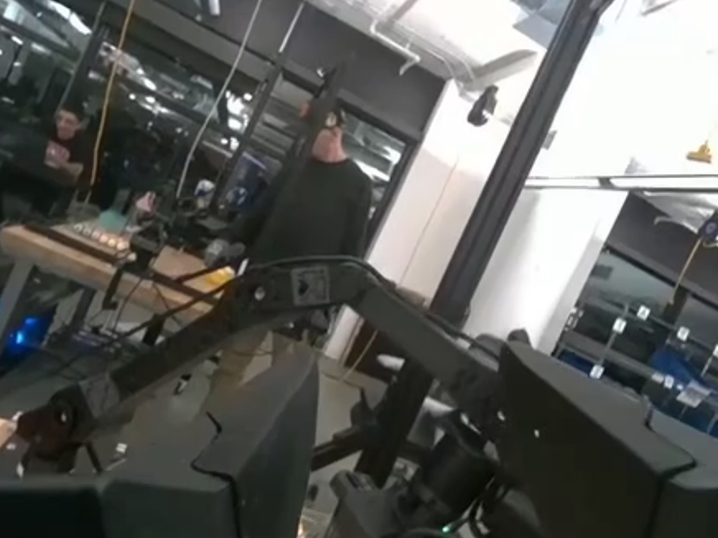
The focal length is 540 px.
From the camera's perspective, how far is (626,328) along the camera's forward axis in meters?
4.83

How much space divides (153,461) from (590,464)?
56 millimetres

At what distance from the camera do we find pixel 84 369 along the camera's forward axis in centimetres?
255.1

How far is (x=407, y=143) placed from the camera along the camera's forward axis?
479.0 cm

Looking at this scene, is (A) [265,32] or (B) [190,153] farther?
(A) [265,32]

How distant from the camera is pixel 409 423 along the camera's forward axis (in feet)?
2.21

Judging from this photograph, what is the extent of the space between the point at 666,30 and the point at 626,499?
3.40 m

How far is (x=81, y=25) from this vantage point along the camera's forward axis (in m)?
4.00

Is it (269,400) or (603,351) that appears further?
(603,351)

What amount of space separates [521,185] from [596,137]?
3.74 metres

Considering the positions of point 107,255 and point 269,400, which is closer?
point 269,400

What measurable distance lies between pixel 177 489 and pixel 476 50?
458.6 cm

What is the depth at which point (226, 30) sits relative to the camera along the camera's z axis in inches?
165.57

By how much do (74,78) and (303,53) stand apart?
179.7cm

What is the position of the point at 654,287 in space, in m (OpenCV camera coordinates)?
(2.781, 0.170, 4.942)

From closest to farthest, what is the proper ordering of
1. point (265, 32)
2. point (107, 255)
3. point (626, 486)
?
point (626, 486)
point (107, 255)
point (265, 32)

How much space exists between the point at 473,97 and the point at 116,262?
3607 mm

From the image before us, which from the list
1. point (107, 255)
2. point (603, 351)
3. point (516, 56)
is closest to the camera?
point (107, 255)

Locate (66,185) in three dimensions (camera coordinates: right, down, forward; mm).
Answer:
(-2226, -640, 4075)

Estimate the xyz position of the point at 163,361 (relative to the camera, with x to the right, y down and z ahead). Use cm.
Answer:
(-20.8, 9.8, 57.0)

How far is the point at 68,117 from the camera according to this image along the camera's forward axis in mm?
4048

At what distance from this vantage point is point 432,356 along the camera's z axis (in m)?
0.48

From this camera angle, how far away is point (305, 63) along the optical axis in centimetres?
456.8
